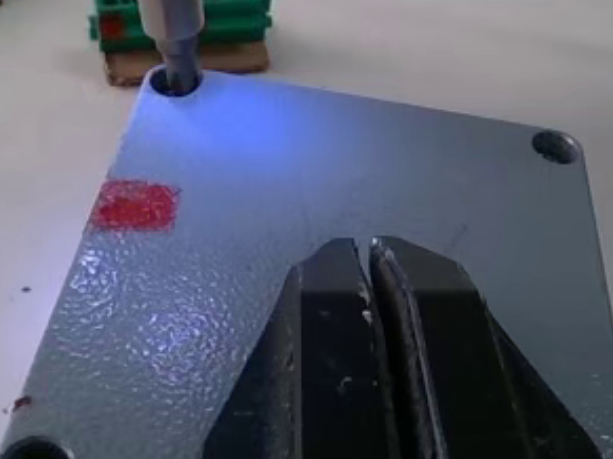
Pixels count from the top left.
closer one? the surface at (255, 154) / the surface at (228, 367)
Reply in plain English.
The surface at (228, 367) is closer.
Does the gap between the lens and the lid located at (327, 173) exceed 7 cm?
yes
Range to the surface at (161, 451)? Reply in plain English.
Somewhere near 9.2 cm.
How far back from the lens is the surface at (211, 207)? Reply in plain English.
The depth is 11.7 cm.
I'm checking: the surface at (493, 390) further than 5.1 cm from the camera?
yes
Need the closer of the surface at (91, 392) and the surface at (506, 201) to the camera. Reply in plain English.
It's the surface at (91, 392).
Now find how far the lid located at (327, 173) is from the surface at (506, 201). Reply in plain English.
Around 2.7 cm, point to point.
